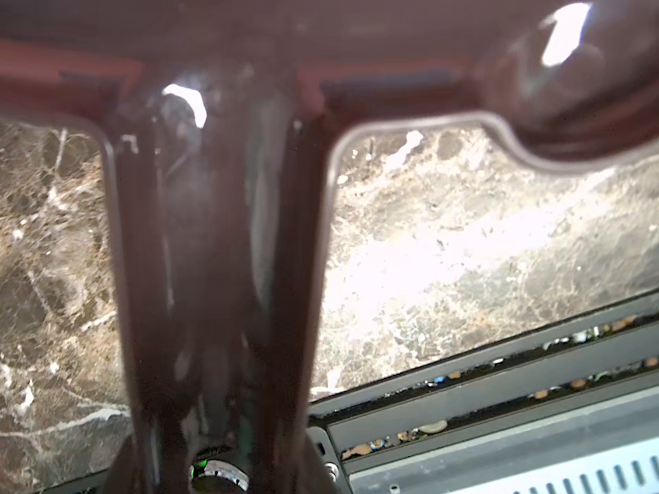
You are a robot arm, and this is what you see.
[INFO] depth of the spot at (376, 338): 0.356 m.
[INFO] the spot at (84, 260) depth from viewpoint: 0.325 m.
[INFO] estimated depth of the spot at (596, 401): 0.376 m.
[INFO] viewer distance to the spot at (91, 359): 0.345 m.
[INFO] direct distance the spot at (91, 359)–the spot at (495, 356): 0.298 m.
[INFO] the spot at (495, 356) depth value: 0.366 m.
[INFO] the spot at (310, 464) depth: 0.079 m.
